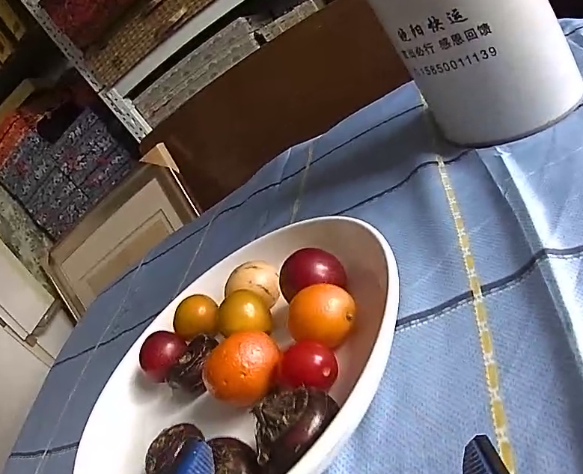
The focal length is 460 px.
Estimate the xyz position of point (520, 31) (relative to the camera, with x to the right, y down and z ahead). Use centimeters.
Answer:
(15.8, -15.8, 28.4)

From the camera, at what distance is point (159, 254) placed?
680mm

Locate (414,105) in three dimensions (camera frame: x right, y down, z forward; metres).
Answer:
(0.137, -0.155, 0.505)

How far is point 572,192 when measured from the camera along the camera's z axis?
0.238m

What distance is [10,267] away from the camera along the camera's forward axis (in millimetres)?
1405

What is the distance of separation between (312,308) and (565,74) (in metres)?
0.273

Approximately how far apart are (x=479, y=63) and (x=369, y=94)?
2.761 feet

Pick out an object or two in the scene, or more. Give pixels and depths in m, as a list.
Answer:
- white plate (128, 408): 0.327 m
- white thermos jug (472, 4): 0.281 m

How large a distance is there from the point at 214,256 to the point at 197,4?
0.844m

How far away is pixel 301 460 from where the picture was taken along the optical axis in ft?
0.517

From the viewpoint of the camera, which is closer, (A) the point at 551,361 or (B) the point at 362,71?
(A) the point at 551,361

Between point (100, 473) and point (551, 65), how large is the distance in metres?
0.440

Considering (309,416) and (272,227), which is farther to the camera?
(272,227)

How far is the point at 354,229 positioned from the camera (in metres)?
0.286

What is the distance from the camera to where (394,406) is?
201 millimetres

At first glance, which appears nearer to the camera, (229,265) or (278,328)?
(278,328)

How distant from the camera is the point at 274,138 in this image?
1.205 meters

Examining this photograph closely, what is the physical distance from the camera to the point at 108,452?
28.7cm
